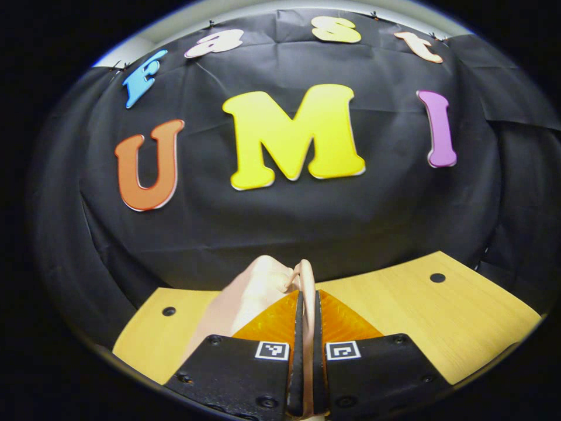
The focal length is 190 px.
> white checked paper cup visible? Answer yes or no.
No
> distance from camera to the light wooden table seen at (448, 319)?
Around 213 mm
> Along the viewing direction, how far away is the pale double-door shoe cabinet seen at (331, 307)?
No pale double-door shoe cabinet in this image
